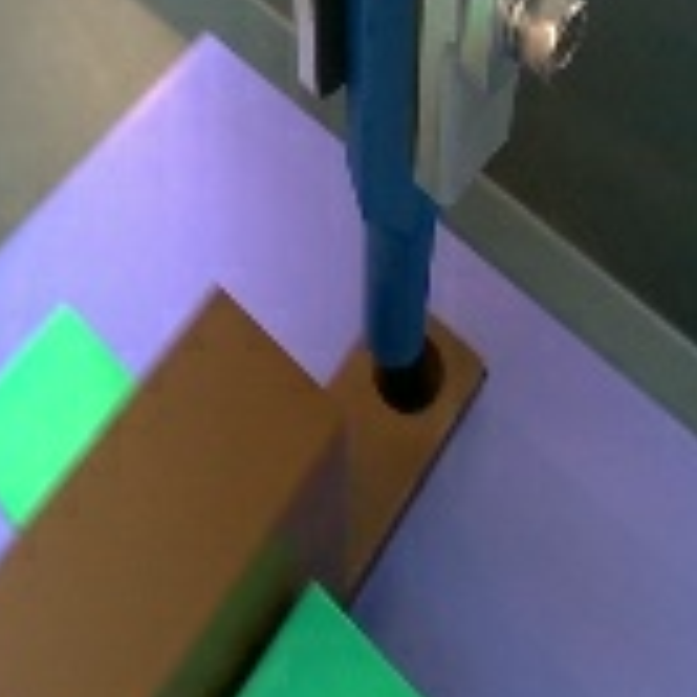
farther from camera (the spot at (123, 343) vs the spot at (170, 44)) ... the spot at (170, 44)
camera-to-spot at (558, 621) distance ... 8.0 inches
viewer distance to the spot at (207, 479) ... 5.2 inches
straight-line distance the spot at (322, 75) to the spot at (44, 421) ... 2.9 inches
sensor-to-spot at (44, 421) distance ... 6.4 inches
